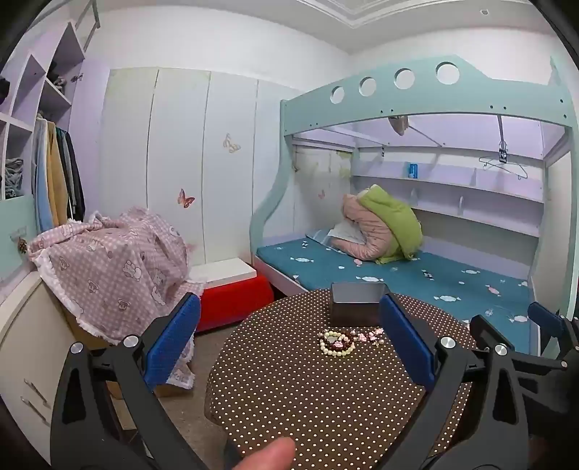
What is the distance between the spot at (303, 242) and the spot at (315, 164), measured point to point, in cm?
71.7 centimeters
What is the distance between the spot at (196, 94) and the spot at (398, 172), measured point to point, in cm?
180.5 centimeters
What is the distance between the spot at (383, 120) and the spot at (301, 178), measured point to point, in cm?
102.3 centimeters
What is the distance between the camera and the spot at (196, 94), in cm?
124.4 centimeters
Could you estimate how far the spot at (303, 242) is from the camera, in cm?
194.4 centimeters
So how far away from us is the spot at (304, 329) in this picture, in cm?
45.8 centimeters
